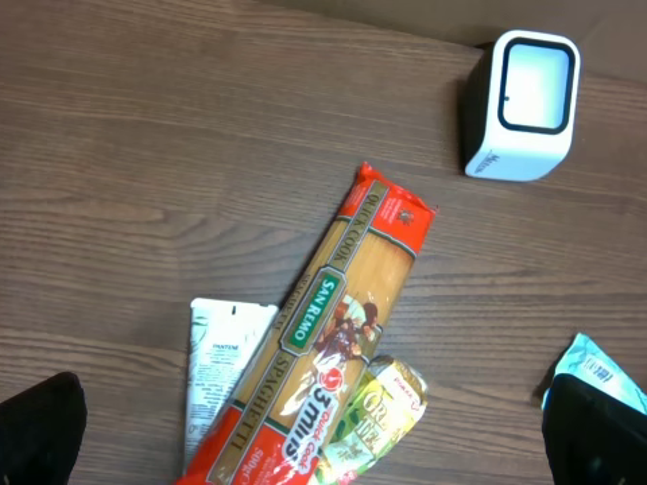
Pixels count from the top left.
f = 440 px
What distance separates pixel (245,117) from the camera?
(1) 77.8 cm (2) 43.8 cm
(2) 43.8 cm
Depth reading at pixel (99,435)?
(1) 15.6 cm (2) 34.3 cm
(2) 34.3 cm
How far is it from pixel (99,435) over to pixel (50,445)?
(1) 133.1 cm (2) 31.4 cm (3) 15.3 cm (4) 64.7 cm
(2) 31.4 cm
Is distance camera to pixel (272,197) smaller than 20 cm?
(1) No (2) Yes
(1) No
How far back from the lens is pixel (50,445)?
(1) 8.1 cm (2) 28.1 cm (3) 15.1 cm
(1) 8.1 cm
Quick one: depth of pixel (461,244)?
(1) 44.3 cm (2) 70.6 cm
(1) 44.3 cm
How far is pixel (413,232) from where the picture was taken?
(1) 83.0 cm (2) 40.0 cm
(2) 40.0 cm
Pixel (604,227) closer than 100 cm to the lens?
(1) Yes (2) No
(1) Yes
